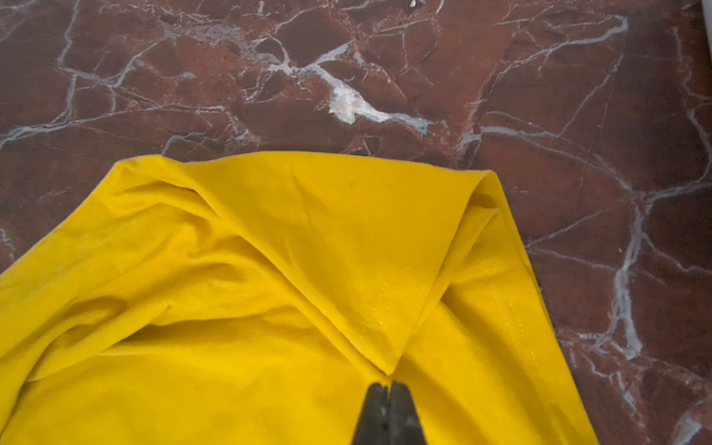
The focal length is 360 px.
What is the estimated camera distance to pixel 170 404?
8.14 inches

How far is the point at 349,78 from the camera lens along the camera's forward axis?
22.7cm

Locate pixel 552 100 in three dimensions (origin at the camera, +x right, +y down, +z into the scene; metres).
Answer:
(0.121, -0.070, 0.209)

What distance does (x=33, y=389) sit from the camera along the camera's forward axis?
21.7cm

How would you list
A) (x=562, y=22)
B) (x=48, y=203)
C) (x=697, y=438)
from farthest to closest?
(x=48, y=203) → (x=562, y=22) → (x=697, y=438)

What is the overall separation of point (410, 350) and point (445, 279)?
3.9 cm

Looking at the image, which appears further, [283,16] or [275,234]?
[283,16]

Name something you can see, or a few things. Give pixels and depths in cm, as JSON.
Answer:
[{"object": "shirt", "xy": [216, 314], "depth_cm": 21.0}]

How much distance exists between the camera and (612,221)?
19.4 cm

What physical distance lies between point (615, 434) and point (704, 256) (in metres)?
0.10

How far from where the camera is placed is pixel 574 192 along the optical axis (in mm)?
199

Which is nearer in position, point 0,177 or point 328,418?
point 328,418

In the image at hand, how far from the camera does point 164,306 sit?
206 mm

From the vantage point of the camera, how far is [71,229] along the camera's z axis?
0.21 metres

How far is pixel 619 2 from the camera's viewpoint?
213 millimetres

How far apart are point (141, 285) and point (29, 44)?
0.19m

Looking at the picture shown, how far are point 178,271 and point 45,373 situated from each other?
0.274 ft

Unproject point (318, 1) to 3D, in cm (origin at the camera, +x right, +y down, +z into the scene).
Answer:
(-2.5, -14.1, 23.8)
